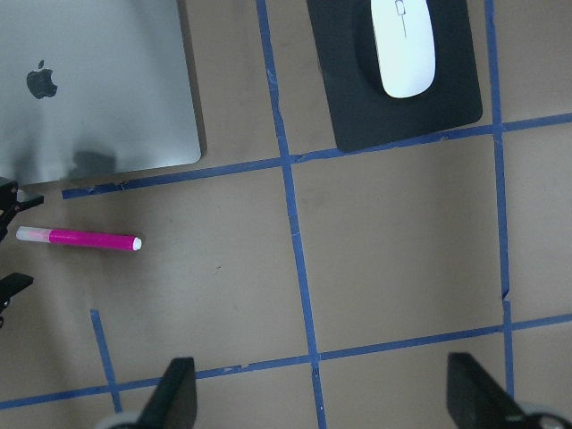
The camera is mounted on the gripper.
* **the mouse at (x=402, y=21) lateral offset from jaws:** 100 millimeters right
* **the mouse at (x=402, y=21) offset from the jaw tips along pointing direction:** 277 millimeters
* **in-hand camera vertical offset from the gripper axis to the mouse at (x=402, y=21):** 223 millimeters up
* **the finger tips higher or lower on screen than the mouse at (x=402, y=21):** lower
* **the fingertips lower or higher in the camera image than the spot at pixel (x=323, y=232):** lower
